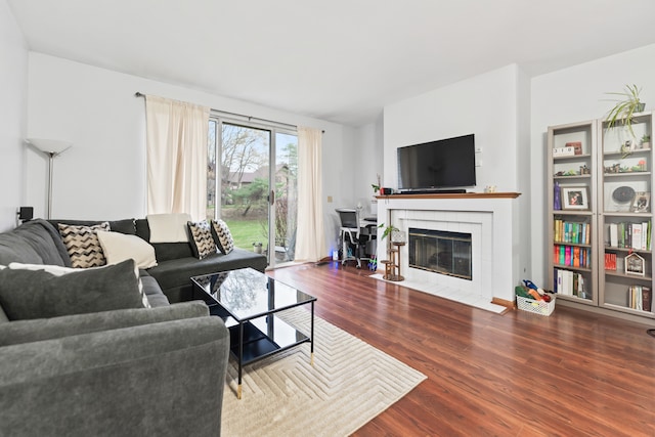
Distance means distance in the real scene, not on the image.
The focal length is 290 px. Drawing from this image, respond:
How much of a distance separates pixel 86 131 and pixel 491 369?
4309 mm

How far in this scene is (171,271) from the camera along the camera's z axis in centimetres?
268

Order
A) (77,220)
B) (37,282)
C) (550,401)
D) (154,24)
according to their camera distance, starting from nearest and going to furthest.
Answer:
(37,282)
(550,401)
(154,24)
(77,220)

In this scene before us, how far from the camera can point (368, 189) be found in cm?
539

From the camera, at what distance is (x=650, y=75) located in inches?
106

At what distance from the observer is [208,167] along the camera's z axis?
13.0 feet

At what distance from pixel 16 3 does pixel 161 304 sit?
2542mm

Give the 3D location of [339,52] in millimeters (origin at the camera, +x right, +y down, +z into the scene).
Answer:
(115, -1625, 2834)

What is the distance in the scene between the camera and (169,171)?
357cm

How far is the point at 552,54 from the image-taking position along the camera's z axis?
9.38 feet

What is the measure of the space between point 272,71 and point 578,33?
2.88m

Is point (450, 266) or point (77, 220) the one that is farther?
point (450, 266)

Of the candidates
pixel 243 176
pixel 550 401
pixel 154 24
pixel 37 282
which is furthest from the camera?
pixel 243 176

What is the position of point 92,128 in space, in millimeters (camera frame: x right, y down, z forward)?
(-2551, -978, 3141)

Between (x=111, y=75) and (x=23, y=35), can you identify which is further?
(x=111, y=75)

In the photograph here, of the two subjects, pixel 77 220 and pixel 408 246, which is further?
pixel 408 246

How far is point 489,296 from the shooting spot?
3203 millimetres

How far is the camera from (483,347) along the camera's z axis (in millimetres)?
2168

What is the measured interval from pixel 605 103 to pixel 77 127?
215 inches

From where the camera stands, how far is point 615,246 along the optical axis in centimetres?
280

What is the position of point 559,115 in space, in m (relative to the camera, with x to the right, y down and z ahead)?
(2.56, -1.14, 3.19)

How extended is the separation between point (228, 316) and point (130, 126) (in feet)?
8.72

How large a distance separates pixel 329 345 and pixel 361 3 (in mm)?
2555
